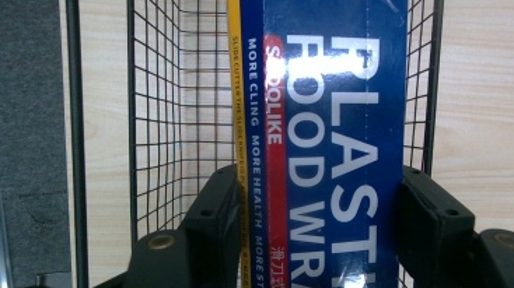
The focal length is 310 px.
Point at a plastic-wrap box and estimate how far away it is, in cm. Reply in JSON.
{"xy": [317, 49], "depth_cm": 7.9}
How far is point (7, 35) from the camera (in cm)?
75.5
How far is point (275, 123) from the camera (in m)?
0.080
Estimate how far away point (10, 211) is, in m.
0.814
